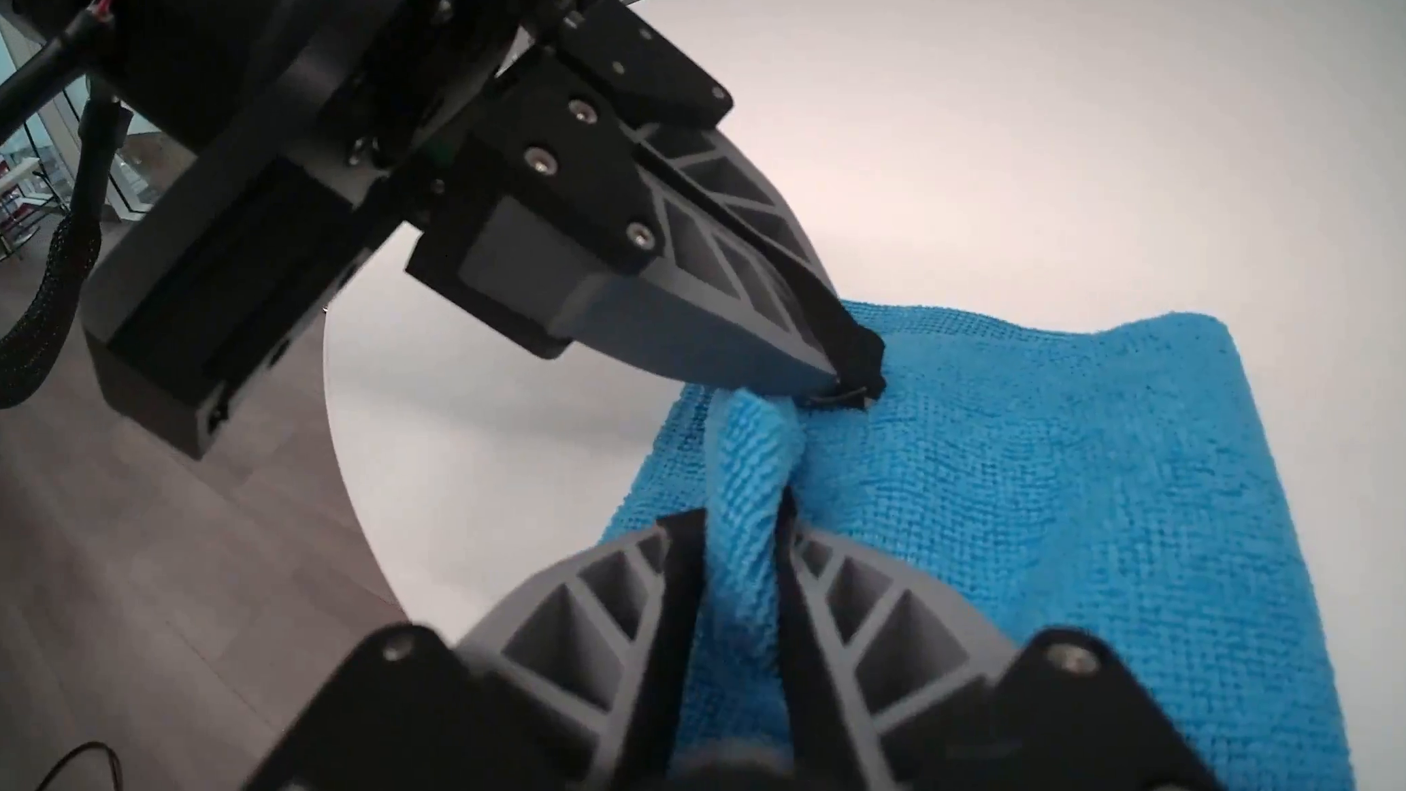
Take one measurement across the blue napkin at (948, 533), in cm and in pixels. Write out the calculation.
Physical size ≈ 13.0 cm
Endpoints: (639, 472), (1316, 606)
Size in pixels = √((1316 - 639)² + (606 - 472)²) = 690 px
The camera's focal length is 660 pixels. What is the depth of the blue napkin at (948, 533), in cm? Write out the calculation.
Distance from the camera = focal length × physical size / size in pixels = 660 × 13.0 / 690 = 12.4 cm
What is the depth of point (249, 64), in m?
0.08
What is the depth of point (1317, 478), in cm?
12.5
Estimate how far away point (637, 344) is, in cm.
12.2
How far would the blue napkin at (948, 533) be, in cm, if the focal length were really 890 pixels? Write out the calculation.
Distance from the camera = focal length × physical size / size in pixels = 890 × 13.0 / 690 = 16.8 cm
